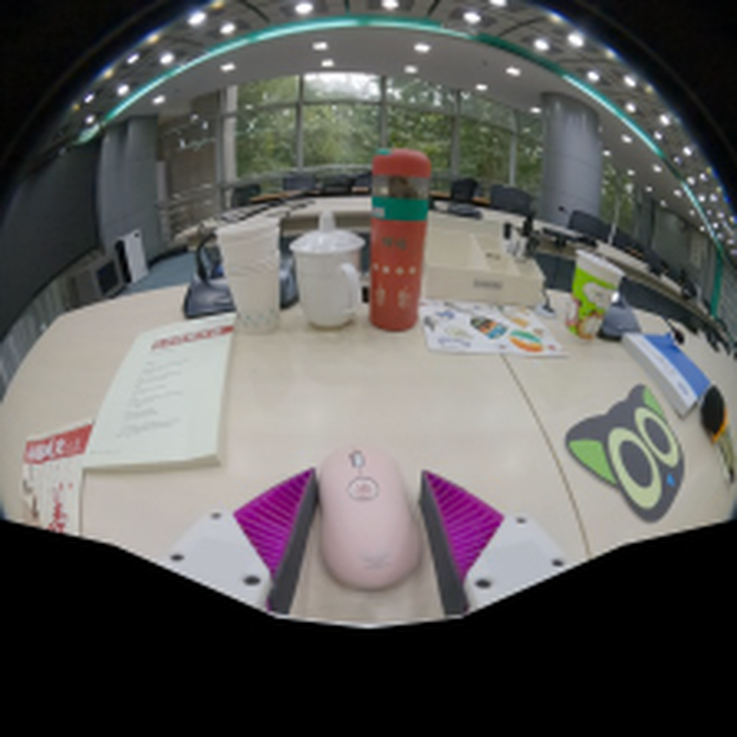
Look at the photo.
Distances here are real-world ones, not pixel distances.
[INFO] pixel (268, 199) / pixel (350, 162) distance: 2.12 m
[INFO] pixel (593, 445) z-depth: 0.21 m
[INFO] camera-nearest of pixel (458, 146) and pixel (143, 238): pixel (143, 238)
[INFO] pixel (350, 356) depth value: 0.32 m
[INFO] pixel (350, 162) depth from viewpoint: 4.01 m
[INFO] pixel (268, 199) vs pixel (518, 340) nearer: pixel (518, 340)
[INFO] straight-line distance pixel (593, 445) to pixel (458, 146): 5.70 m
